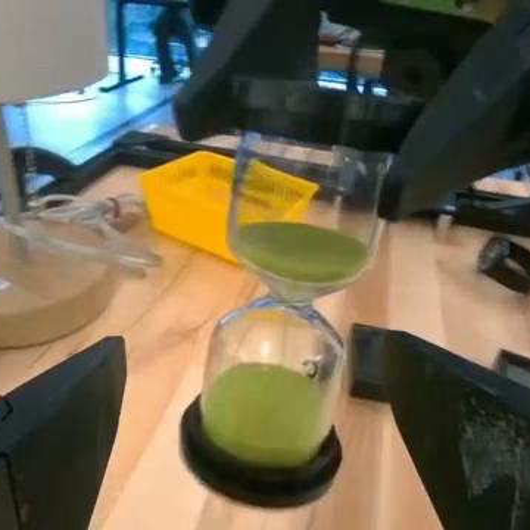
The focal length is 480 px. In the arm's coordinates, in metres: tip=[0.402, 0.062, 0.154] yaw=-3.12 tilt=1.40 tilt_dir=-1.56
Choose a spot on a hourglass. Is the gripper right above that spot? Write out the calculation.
Hourglass: at (261, 446)
Going straight down, the gripper lands at: (260, 356)
Error right in the image ≈ 0.002 m
Error up in the image ≈ -0.010 m
Image right, in the arm's axes = (cos(yaw), sin(yaw)) = (cos(-3.12), sin(-3.12)) = (-1.000, -0.022)
Image up, in the arm's axes = (-sin(yaw), cos(yaw)) = (0.022, -1.000)
Move = error right * image right + error up * image up = 0.002 * (-1.000, -0.022) + (-0.010) * (0.022, -1.000) = (-0.002, 0.010) m
Goal = tip + move = (0.402, 0.062) + (-0.002, 0.010) = (0.400, 0.072) m
Length of the move = sqrt((-0.002)^2 + 0.010^2) = 0.010 m
Lined up (within 0.02 m)? 0.010 < 0.02, so yes
